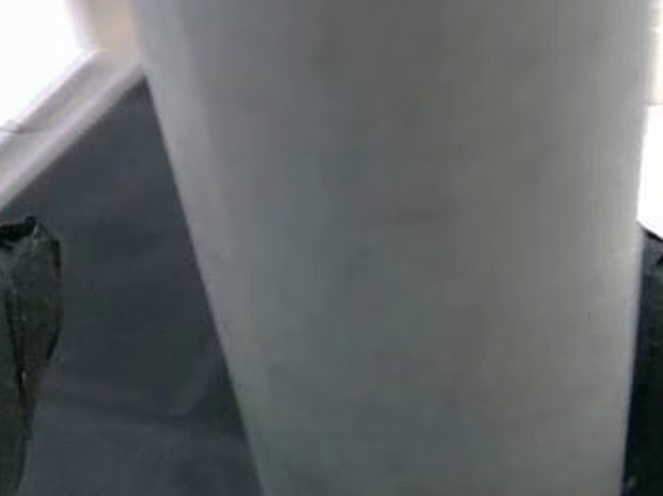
### Please tell me whether the point at column 283, row 92 or the point at column 647, row 386 is farther from the camera.
1) the point at column 283, row 92
2) the point at column 647, row 386
2)

### How far does the point at column 647, row 386 sit from the point at column 283, row 92?
1) 5 cm
2) 10 cm
1)

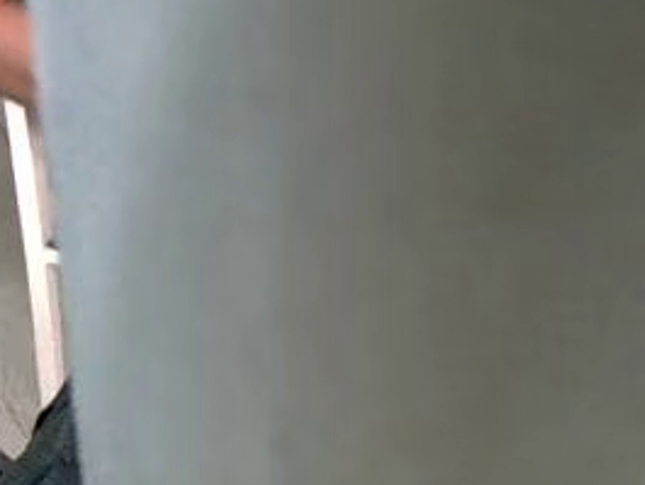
### How far does the point at column 636, row 318 sit from the point at column 290, row 361? A rough figure will do.
2 cm.

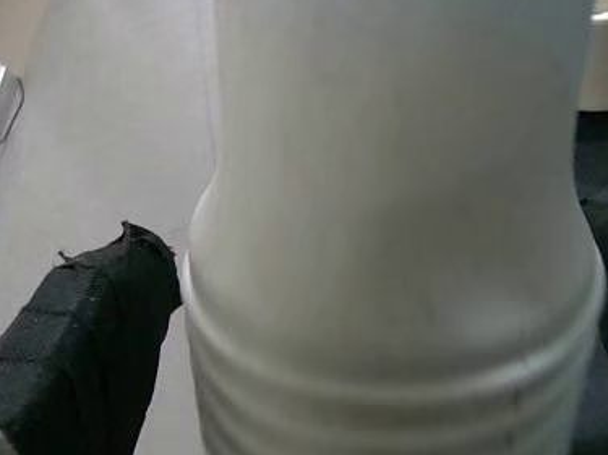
### How far does the point at column 391, row 303 sit from the point at column 224, row 276?
1) 2 cm
2) 10 cm
3) 3 cm
4) 6 cm
1)

